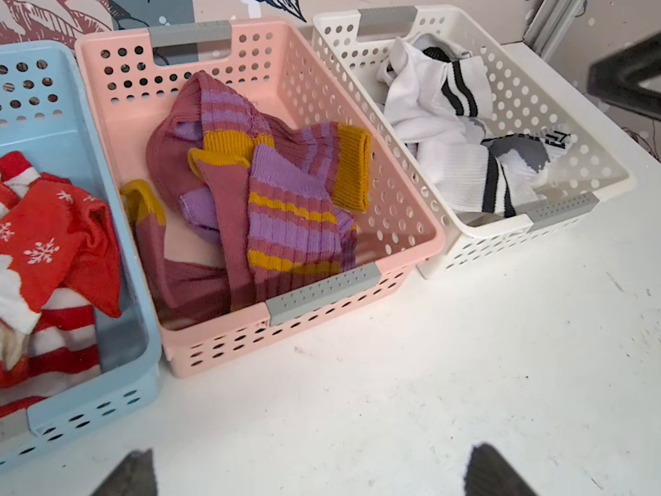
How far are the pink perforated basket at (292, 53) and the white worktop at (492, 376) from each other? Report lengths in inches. 13.5
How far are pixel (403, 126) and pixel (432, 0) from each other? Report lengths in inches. 12.6
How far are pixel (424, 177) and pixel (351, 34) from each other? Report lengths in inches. 9.0
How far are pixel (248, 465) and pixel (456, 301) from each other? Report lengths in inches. 8.4
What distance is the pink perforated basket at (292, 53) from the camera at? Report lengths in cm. 44.6
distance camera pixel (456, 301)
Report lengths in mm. 394
